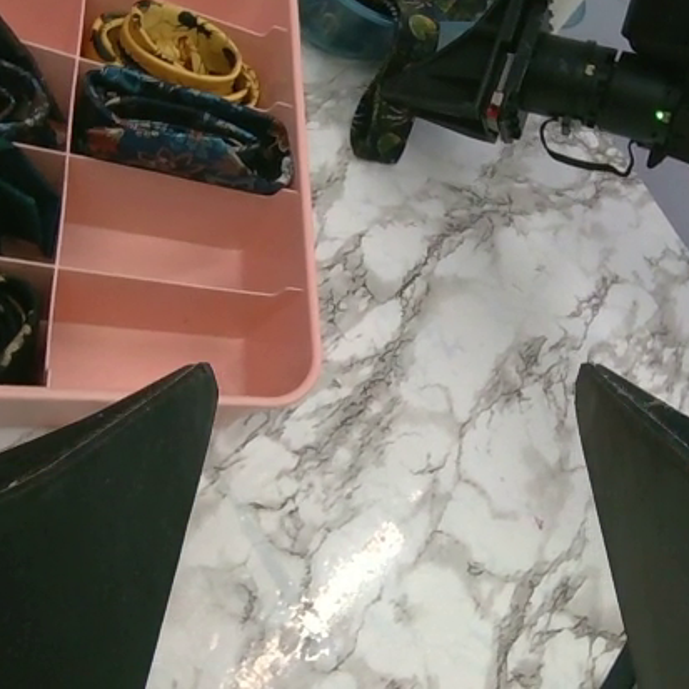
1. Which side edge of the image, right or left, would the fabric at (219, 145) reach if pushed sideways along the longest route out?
right
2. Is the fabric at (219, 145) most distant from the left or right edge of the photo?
right
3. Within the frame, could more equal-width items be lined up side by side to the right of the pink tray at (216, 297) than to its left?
yes
